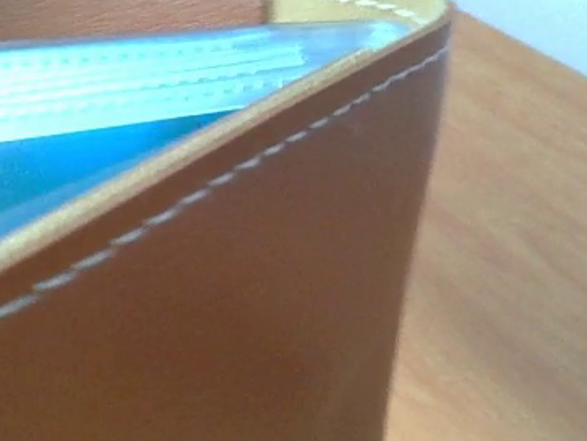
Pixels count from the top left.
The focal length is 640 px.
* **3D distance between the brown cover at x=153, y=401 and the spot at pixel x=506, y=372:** 446 mm.
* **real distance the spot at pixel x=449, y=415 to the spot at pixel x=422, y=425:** 21 mm.
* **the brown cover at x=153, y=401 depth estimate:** 66 mm.
